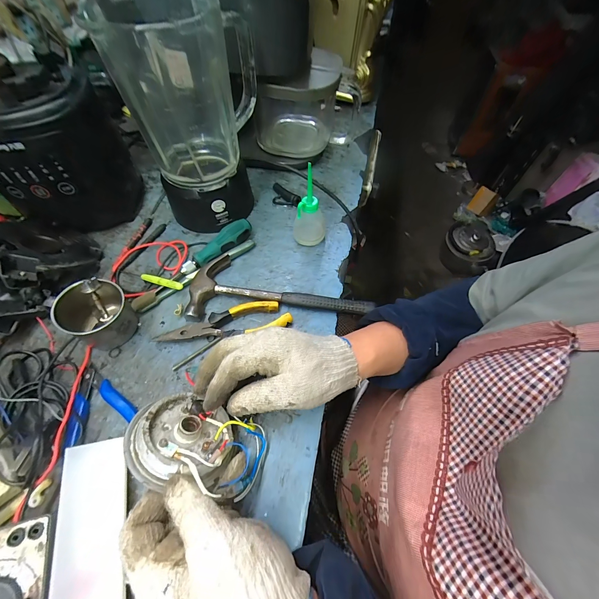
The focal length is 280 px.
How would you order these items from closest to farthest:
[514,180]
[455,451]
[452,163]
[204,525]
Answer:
[204,525] < [455,451] < [514,180] < [452,163]

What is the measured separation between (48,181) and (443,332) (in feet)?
1.745

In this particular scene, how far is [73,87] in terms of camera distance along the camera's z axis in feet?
1.143

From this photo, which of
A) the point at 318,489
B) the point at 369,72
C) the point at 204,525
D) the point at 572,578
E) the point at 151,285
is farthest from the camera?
the point at 369,72

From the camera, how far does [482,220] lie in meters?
1.614

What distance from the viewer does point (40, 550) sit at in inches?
8.67

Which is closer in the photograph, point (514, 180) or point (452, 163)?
point (514, 180)

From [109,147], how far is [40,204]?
12.5cm

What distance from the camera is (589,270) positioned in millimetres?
223

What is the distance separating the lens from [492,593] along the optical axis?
0.536ft

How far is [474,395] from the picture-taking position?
9.47 inches

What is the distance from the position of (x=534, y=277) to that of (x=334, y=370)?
224 millimetres

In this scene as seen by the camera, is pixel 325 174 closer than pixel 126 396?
No

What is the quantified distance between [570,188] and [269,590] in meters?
2.027

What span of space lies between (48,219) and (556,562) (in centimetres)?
62.6

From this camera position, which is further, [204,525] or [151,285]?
[151,285]

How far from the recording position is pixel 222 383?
0.255 meters

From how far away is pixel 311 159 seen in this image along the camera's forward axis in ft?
1.770

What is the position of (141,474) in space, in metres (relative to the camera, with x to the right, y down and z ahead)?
(-0.129, 0.143, 0.225)

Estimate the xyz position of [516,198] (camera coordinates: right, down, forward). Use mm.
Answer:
(1209, -565, 1531)

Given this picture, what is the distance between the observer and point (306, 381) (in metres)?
0.250

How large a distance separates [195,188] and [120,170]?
5.78 inches

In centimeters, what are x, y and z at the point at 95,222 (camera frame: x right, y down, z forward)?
(-32.6, -12.3, 43.9)
